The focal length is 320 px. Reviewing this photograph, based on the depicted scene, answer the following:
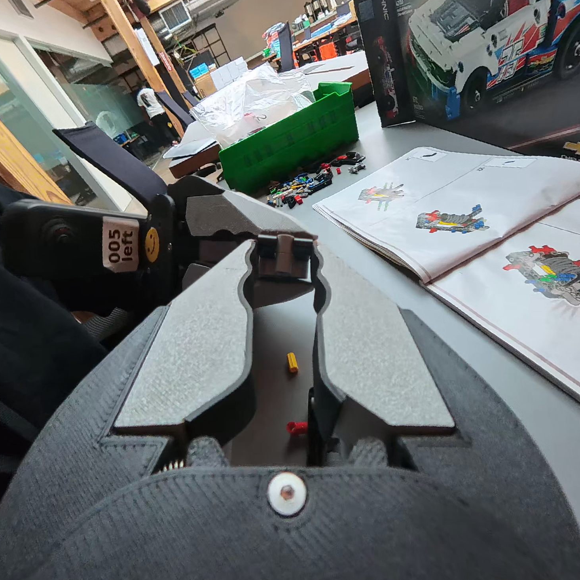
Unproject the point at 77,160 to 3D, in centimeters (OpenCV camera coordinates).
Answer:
(-283.3, -174.7, 410.7)

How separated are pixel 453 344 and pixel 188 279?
0.192 m

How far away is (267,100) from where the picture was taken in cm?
67.6

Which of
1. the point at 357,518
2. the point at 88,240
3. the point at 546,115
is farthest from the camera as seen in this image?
the point at 546,115

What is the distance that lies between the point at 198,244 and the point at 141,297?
24.1 centimetres

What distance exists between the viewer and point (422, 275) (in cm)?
27.6

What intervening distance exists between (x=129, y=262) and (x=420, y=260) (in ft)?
0.796

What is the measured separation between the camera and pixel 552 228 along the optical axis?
0.268 m

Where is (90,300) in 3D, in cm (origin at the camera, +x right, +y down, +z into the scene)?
(-25.1, 1.1, 39.8)

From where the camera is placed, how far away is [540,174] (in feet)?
1.013

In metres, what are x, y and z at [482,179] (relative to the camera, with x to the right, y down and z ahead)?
(0.215, -0.125, 0.354)

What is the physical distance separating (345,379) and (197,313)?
0.045m

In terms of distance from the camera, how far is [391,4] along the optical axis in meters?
0.481

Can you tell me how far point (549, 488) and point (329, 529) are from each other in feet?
0.130

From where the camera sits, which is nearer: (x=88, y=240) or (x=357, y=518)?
(x=357, y=518)

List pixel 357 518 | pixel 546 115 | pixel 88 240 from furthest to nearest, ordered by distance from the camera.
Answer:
pixel 546 115 → pixel 88 240 → pixel 357 518

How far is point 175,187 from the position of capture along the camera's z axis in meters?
0.213

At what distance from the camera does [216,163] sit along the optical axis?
821 millimetres

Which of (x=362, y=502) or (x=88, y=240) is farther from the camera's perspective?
(x=88, y=240)

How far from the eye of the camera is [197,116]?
68.0cm

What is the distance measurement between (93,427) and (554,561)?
79 millimetres

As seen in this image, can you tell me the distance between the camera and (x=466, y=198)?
34.2cm

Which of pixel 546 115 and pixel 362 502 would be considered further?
pixel 546 115
